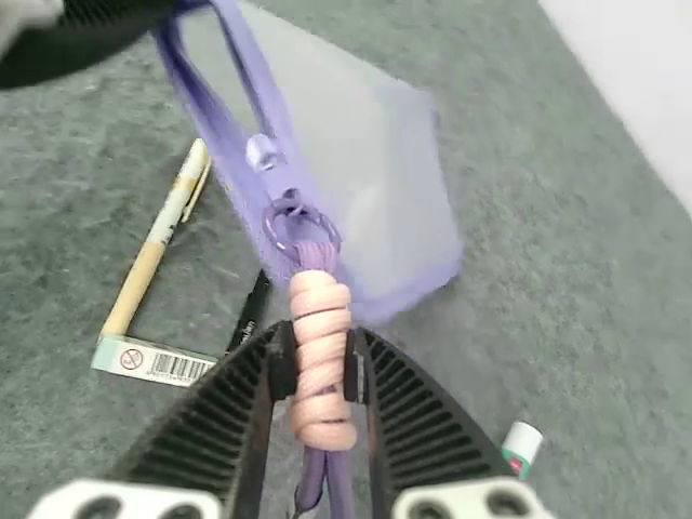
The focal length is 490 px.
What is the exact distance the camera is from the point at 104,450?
0.798ft

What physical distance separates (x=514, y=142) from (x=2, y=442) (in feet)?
1.246

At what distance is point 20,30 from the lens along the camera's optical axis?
0.316 feet

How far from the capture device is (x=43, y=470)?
0.232m

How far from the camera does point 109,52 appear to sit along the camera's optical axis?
4.70 inches

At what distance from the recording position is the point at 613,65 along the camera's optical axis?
16.76 inches

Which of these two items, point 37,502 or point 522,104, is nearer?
point 37,502

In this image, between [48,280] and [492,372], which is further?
[492,372]

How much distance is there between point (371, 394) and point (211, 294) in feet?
0.643

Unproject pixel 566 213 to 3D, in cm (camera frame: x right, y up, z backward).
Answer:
(16.9, 3.8, -39.6)

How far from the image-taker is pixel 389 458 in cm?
8.4

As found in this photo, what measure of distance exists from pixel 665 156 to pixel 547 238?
0.531 feet

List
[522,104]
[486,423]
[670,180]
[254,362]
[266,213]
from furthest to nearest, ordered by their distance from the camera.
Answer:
[670,180], [522,104], [486,423], [266,213], [254,362]

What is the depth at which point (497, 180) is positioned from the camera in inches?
14.79

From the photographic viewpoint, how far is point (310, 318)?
12.9 centimetres

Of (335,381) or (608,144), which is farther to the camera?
(608,144)

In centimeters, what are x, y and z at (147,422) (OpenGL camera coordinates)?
(-10.8, -8.4, -25.3)

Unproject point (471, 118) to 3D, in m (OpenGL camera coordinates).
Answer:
(0.089, 0.110, -0.378)

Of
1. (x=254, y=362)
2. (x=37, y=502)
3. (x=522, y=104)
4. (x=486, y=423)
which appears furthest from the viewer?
(x=522, y=104)

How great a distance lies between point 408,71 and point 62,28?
29.4 cm

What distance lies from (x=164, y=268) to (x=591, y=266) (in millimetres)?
320

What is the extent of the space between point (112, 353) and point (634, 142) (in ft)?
1.484

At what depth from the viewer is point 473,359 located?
0.335 m
